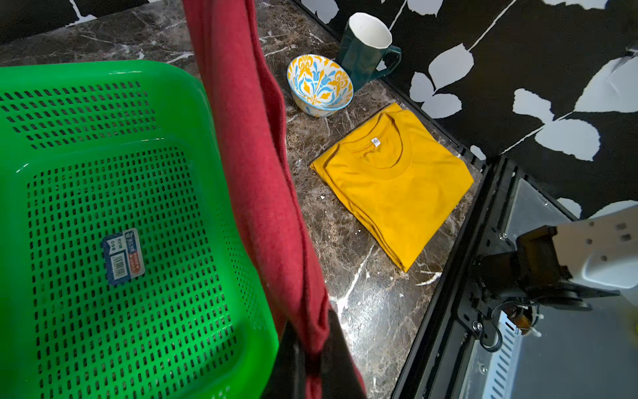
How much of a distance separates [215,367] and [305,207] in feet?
0.71

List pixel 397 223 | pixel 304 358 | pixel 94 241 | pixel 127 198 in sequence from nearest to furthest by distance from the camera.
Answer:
pixel 304 358 → pixel 94 241 → pixel 127 198 → pixel 397 223

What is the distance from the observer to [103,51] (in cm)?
36.0

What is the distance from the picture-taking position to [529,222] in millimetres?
475

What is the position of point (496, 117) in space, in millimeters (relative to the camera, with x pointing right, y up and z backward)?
(408, 160, -499)

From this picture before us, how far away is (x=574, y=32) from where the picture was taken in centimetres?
35.9

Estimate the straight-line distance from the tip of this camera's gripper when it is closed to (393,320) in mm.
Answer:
288

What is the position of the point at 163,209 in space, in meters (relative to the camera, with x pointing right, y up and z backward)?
(-0.197, -0.019, -0.293)

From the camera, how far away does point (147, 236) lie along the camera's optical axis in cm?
27.6

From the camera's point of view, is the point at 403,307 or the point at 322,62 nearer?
the point at 403,307

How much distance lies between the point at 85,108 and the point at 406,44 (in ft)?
1.93

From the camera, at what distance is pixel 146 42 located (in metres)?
0.39

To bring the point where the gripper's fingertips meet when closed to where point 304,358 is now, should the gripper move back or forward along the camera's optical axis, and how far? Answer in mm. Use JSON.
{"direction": "back", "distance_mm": 28}

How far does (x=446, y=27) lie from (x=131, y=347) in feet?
2.27

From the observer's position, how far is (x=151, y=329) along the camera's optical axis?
24.4cm

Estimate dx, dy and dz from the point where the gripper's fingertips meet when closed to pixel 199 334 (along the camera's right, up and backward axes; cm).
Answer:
(-13.4, -10.3, -16.5)

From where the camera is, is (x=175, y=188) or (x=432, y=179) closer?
(x=175, y=188)

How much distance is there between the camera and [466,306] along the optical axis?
0.36m

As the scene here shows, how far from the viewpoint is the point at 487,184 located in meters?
0.50

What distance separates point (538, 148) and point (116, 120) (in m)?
0.77

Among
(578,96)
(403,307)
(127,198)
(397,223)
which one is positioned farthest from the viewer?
(578,96)

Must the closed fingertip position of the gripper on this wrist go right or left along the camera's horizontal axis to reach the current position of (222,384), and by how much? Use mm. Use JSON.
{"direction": "left", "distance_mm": 98}

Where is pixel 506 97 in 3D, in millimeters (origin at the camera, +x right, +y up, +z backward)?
(404, 188, -468)

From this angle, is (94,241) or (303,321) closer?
(303,321)

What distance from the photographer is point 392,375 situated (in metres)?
0.30

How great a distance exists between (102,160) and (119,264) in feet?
0.45
